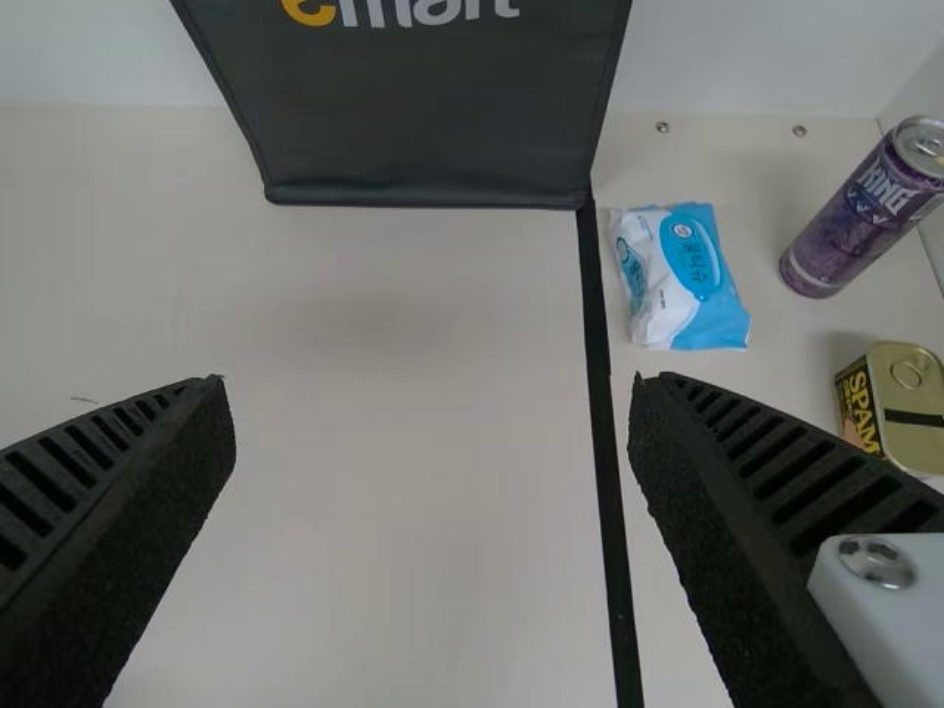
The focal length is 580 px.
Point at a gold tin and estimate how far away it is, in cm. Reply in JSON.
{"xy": [890, 391], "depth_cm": 41.9}
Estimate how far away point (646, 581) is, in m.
0.404
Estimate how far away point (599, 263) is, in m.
0.514
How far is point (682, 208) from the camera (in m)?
0.485
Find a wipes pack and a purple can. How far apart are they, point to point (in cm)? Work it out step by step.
Wipes pack: pixel (686, 306), depth: about 43.9 cm
Purple can: pixel (893, 191), depth: about 38.7 cm
Difference in the image plane: about 14.2 cm
Depth difference = 43.9 - 38.7 = 5.2 cm
Distance = sqrt(difference in the image plane^2 + depth difference^2) = sqrt(14.2^2 + 5.2^2) = 15.1 cm
